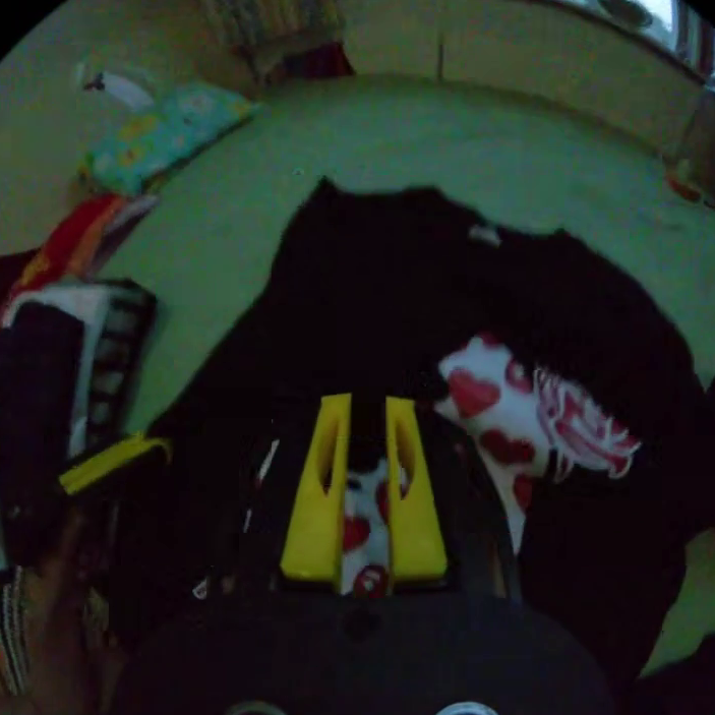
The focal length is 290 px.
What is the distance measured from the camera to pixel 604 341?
22.4 centimetres

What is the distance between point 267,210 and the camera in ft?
1.542

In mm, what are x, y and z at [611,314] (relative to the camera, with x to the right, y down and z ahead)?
(269, -59, 233)

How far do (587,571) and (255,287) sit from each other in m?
0.500

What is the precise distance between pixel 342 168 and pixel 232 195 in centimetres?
23.3

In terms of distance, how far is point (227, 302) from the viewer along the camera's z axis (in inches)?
15.07

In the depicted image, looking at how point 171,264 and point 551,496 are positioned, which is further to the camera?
point 171,264

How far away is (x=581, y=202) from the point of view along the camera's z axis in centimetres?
38.9

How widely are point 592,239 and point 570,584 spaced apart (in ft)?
1.549

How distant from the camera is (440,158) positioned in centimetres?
47.9

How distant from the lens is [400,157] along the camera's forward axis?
49.4 centimetres

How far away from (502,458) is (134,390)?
0.488 meters

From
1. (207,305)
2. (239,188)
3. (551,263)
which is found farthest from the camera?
(239,188)

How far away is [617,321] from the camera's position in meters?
0.229

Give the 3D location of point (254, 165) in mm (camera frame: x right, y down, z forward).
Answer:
(-243, -465, 588)

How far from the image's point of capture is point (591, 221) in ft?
1.194

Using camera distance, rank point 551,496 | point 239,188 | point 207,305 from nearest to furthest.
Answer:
point 551,496 → point 207,305 → point 239,188

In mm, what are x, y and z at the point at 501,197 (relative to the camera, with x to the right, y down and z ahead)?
(229, -272, 403)

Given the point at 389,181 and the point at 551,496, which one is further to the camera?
the point at 389,181

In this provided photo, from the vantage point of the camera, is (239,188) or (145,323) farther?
(239,188)

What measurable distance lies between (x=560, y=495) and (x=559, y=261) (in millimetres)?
253

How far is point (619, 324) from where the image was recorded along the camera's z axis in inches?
8.93

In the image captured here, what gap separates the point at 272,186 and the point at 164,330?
1.112 ft
